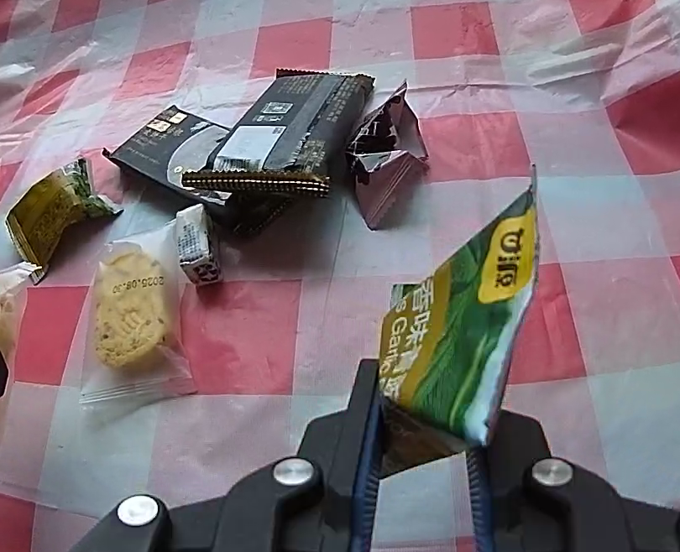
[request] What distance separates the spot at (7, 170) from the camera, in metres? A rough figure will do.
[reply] approx. 0.32 metres
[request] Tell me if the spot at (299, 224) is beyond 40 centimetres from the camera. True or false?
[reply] false
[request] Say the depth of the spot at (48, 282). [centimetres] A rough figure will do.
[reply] approx. 25 centimetres
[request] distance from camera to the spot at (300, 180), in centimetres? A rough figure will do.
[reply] approx. 21 centimetres
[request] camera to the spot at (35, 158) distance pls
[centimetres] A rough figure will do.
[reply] approx. 32 centimetres
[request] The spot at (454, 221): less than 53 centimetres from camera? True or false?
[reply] true
